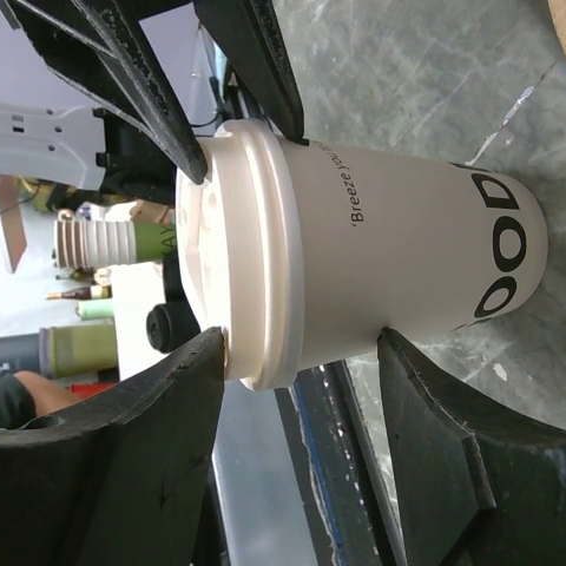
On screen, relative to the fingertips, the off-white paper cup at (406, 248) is higher.
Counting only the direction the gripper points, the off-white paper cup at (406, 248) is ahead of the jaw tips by 0.6 inches.
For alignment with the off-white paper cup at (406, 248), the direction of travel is right.
